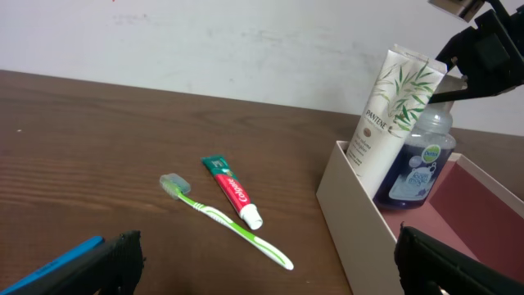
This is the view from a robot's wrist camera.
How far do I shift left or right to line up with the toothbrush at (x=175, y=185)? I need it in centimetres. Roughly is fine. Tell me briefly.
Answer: Probably 11 cm left.
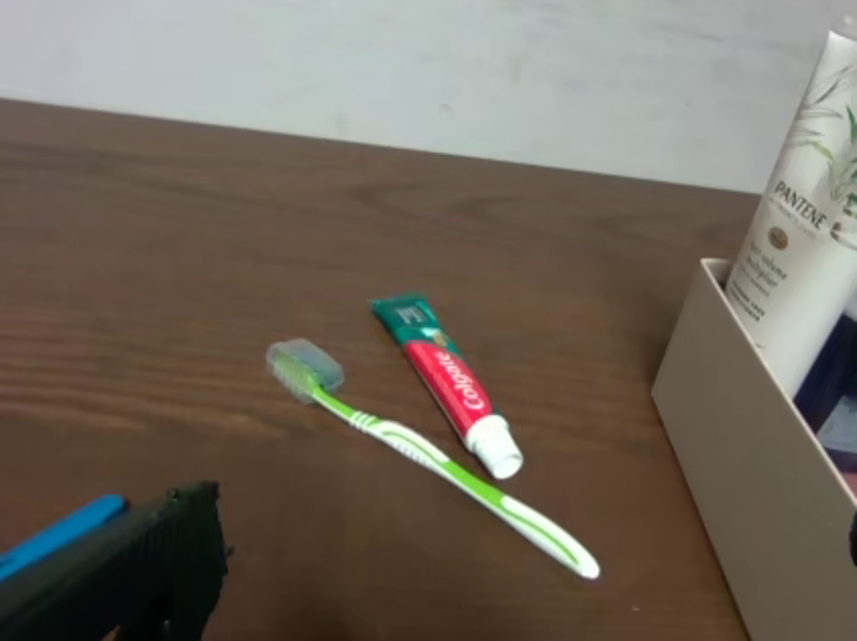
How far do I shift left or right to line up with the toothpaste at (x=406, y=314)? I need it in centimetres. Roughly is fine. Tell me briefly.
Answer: Probably 7 cm left.
